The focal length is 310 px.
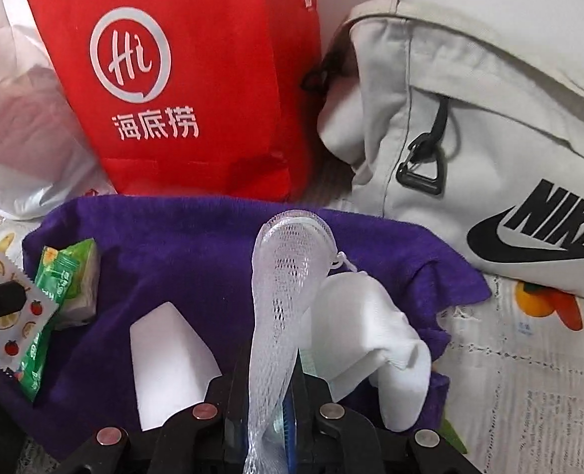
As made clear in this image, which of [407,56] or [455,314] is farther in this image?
[455,314]

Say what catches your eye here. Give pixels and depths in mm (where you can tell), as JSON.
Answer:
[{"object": "thin fruit-print sachet", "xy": [34, 315], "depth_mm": 143}, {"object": "white mesh net", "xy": [286, 272]}]

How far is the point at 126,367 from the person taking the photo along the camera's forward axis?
0.574 feet

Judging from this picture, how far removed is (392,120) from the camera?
0.633ft

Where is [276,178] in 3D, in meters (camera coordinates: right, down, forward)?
(-0.012, -0.047, 0.241)

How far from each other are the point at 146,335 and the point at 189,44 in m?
0.18

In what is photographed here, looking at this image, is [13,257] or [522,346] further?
[13,257]

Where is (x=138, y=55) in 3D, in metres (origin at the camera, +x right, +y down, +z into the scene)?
(-0.108, -0.139, 0.180)

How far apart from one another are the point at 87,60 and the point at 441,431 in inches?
14.84

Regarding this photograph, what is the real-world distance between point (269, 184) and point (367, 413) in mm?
181

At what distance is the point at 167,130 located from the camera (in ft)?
0.75

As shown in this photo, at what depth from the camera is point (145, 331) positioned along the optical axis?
13.8cm

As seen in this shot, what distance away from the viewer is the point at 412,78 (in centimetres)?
16.4

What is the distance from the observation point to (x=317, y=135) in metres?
0.27

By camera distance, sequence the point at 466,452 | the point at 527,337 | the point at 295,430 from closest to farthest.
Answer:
the point at 295,430
the point at 466,452
the point at 527,337

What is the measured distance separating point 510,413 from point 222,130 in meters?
0.28

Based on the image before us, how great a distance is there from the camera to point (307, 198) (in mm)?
284

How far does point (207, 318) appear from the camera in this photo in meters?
0.20
